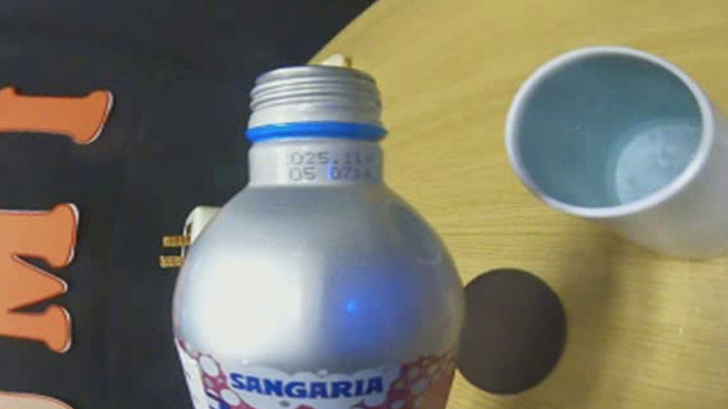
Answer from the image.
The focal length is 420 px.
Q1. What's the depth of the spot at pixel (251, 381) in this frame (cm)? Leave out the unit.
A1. 6.8

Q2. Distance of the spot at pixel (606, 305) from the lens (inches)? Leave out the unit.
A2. 6.1

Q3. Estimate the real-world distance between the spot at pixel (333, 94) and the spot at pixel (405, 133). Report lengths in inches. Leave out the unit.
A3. 9.5

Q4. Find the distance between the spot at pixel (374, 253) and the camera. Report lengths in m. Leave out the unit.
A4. 0.077

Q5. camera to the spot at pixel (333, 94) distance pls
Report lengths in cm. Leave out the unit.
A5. 8.6

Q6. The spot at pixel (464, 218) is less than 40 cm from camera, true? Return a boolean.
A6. True

